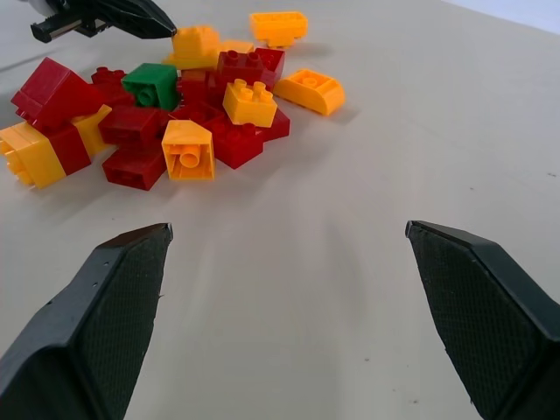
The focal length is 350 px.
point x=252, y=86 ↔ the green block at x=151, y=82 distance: 7.4 centimetres
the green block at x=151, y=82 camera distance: 25.3 centimetres
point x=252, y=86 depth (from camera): 25.6 centimetres
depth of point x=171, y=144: 20.5 centimetres
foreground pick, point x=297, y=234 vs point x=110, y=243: point x=110, y=243
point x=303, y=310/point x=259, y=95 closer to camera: point x=303, y=310
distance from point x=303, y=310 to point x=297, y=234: 4.8 centimetres
